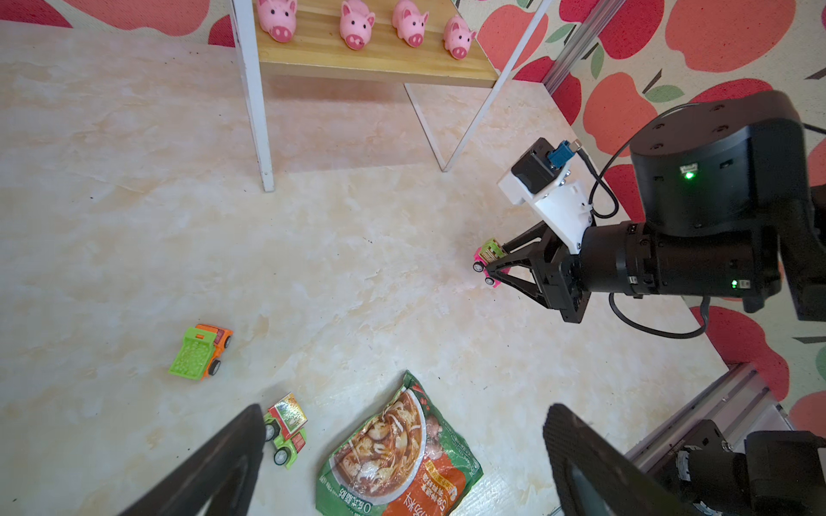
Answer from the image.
To land the fingertips on the snack packet, translate the gripper ten millimetres left, two hundred three millimetres down and one hundred six millimetres forward.
To land the fingertips on the green truck seen at [286, 428], translate the gripper one hundred five millimetres left, one hundred fifty-eight millimetres down and one hundred four millimetres forward.
The green-and-orange truck seen at [201, 353] lies roughly two hundred forty-eight millimetres from the fingertips.
